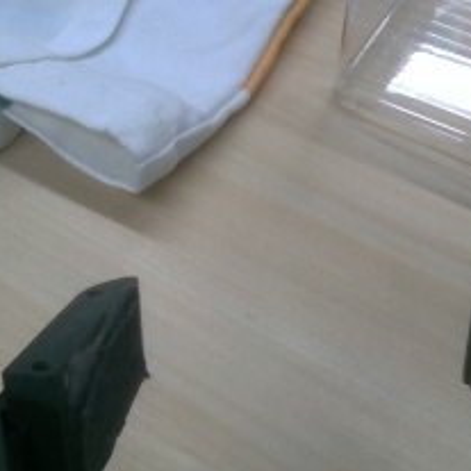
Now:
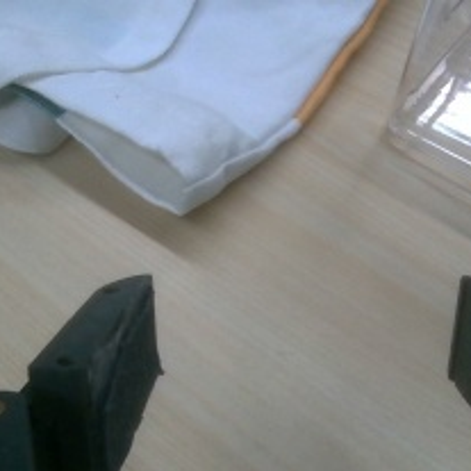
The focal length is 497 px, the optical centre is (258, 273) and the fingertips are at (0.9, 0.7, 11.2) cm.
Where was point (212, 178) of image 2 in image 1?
[164, 153]
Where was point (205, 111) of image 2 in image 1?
[152, 90]
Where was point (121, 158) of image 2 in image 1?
[72, 142]
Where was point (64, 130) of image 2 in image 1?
[14, 122]
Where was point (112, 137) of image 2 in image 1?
[60, 123]
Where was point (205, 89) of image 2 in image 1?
[152, 69]
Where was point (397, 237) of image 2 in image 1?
[353, 195]
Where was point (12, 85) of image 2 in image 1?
out of view
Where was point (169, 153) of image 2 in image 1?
[118, 132]
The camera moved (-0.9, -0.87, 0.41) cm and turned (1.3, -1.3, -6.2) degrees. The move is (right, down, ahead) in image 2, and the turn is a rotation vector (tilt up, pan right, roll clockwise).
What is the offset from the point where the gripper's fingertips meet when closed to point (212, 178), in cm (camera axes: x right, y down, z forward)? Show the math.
Match in image 1: (164, 153)
Lens distortion: small
With the camera's turn undone = (164, 153) rotated by (-1.3, 1.3, 6.2) degrees = (189, 157)
Shift in x = 189 - 212 = -23 px
Pixels from centre = 189 - 258 = -69 px
Depth = (focal length × move right - pixels from centre × move ahead) / shift = (497 × (-0.9) - (-69) × 0.41) / (-23) = (-447.3 - (-28.29)) / (-23) = -419.01 / (-23) = 18.2 cm
Right of the camera = (x - centre x) × depth / focal length = (212 - 258) × 18.2 / 497 = -1.7 cm
Down from the camera = (y - centre y) × depth / focal length = (178 - 273) × 18.2 / 497 = -3.5 cm
Offset = (right, down, depth) - fingertips = (-1.7, -3.5, 18.2) - (0.9, 0.7, 11.2) = (-2.6, -4.2, 7.0) cm
Is that point where the fingertips would close? no
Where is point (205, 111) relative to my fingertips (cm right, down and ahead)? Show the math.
Match in image 1: (152, 90)
Lens distortion: small
With the camera's turn undone = (152, 90) rotated by (-1.3, 1.3, 6.2) degrees = (184, 94)
Shift in x = 184 - 205 = -21 px
Pixels from centre = 184 - 258 = -74 px
Depth = (focal length × move right - pixels from centre × move ahead) / shift = (497 × (-0.9) - (-74) × 0.41) / (-21) = (-447.3 - (-30.34)) / (-21) = -416.96 / (-21) = 19.9 cm
Right of the camera = (x - centre x) × depth / focal length = (205 - 258) × 19.9 / 497 = -2.1 cm
Down from the camera = (y - centre y) × depth / focal length = (111 - 273) × 19.9 / 497 = -6.5 cm
Offset = (right, down, depth) - fingertips = (-2.1, -6.5, 19.9) - (0.9, 0.7, 11.2) = (-3.0, -7.2, 8.7) cm
Is that point where the fingertips would close? no
